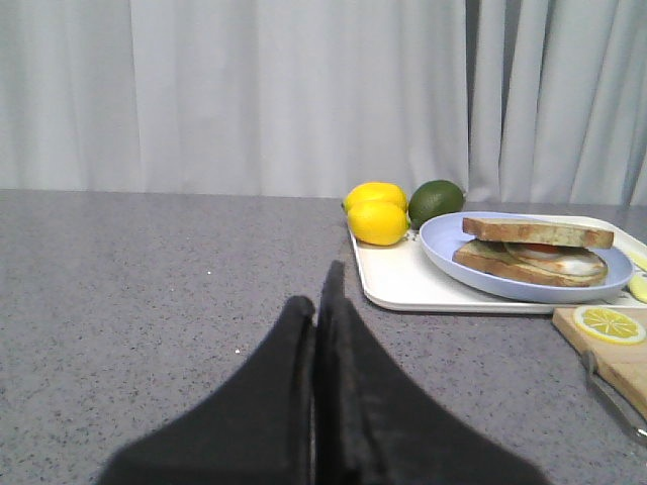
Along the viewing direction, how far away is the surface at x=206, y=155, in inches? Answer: Approximately 30.4 inches
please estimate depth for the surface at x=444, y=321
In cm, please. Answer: Approximately 46.8 centimeters
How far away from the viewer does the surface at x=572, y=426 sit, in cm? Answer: Approximately 34.6 centimeters
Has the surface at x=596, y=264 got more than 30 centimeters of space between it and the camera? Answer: Yes
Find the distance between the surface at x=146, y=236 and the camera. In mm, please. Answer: Approximately 627 millimeters
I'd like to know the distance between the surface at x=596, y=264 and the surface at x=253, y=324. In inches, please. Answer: Approximately 14.1 inches
